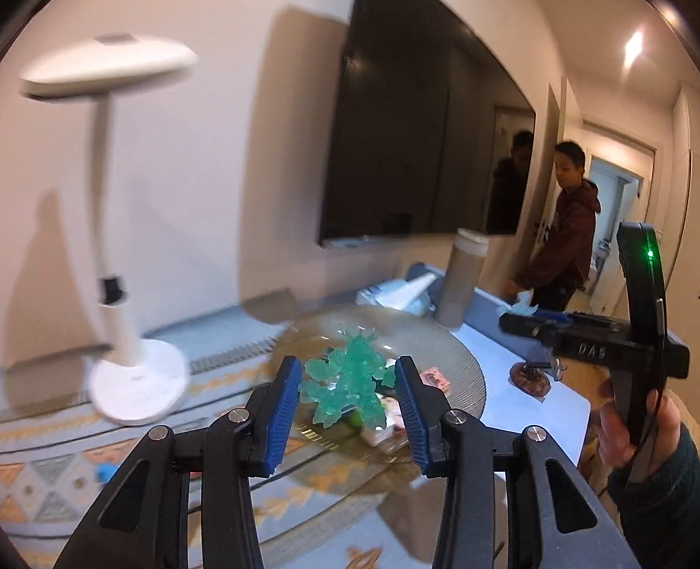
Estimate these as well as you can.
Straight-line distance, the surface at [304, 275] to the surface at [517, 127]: 84.1 centimetres.
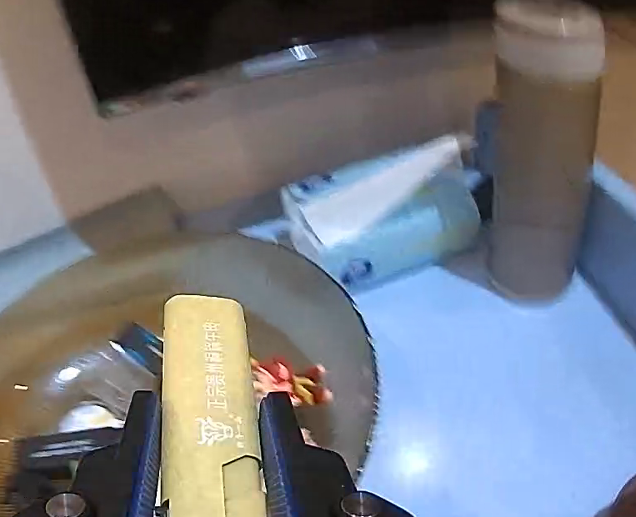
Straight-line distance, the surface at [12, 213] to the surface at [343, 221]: 32.6 centimetres.
